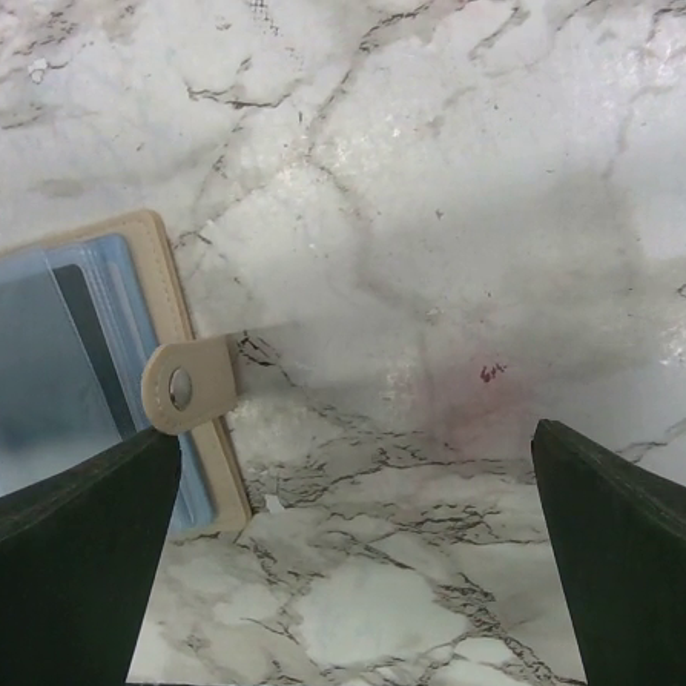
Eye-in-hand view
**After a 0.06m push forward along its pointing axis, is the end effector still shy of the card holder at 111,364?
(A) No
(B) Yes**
(A)

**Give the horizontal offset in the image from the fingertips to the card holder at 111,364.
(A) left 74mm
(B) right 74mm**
(A)

